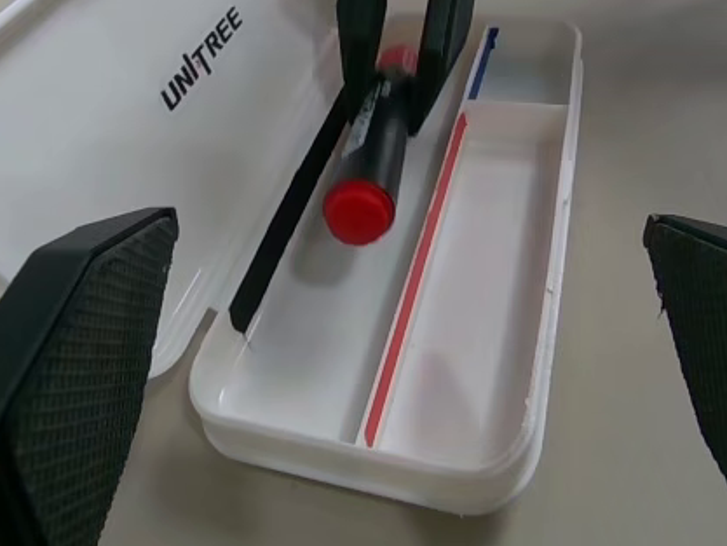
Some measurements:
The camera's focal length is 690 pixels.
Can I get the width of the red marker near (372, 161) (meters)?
Probably around 0.019 m.

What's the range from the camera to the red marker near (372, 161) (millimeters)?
Roughly 208 mm.

